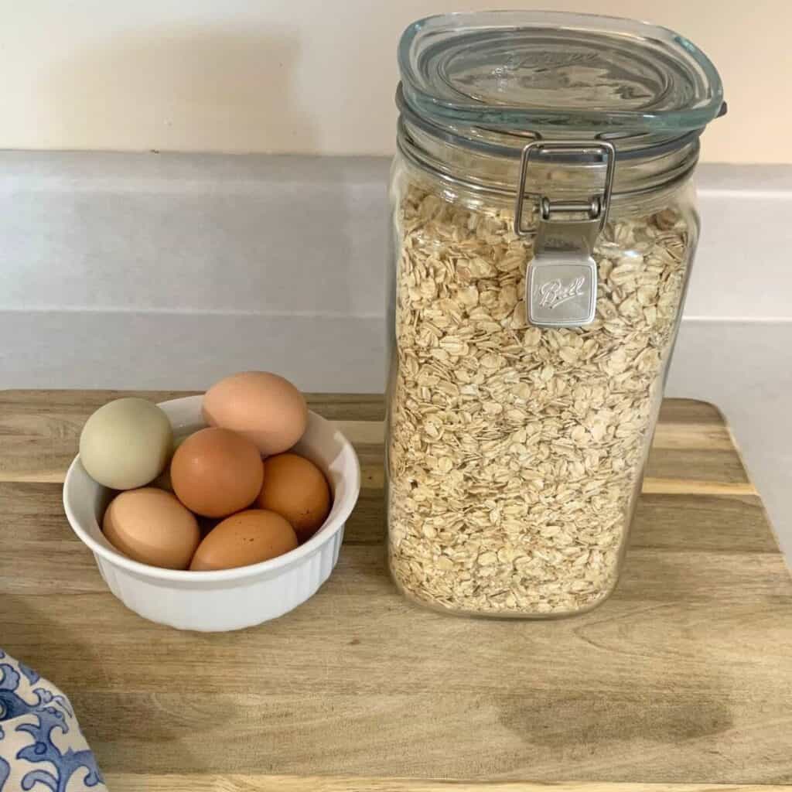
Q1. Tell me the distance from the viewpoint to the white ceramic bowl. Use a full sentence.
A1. The camera is separated from the white ceramic bowl by 65.6 cm.

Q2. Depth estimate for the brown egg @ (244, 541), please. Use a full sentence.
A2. From the viewpoint of this photo, the brown egg @ (244, 541) is 66.0 cm away.

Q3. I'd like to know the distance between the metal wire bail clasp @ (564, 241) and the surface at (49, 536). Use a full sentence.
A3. The Euclidean distance from the metal wire bail clasp @ (564, 241) to the surface at (49, 536) measures 31.8 cm.

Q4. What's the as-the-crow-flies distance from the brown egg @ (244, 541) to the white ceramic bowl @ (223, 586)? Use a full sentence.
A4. The distance separating the brown egg @ (244, 541) and the white ceramic bowl @ (223, 586) is roughly 2.2 cm.

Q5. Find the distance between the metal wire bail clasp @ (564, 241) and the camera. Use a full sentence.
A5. The distance from the camera to the metal wire bail clasp @ (564, 241) is 58.0 cm.

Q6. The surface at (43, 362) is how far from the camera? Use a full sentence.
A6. From the lens, the surface at (43, 362) is about 89.8 cm away.

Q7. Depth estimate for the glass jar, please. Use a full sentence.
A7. Measured from the camera, the glass jar is 58.0 cm away.

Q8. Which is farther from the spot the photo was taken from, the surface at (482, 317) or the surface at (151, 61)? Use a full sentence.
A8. Between the surface at (482, 317) and the surface at (151, 61), the object deeper in the scene is the surface at (151, 61).

